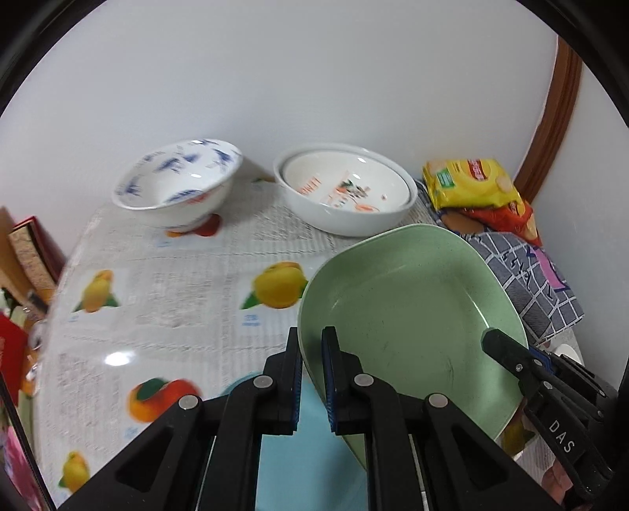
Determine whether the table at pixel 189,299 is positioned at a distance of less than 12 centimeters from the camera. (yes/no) No.
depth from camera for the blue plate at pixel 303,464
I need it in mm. 149 millimeters.
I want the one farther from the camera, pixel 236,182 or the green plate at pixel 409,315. Pixel 236,182.
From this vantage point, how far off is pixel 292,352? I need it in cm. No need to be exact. 10 centimeters.
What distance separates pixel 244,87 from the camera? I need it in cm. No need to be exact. 27 centimeters.
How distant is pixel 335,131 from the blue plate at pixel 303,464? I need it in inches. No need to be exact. 17 inches.
